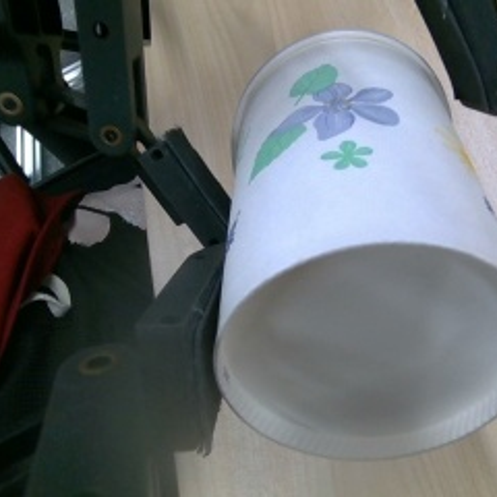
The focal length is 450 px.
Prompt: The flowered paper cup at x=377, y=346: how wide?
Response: Around 4.1 cm, I'd say.

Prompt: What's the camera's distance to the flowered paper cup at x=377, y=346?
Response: 6.4 cm.

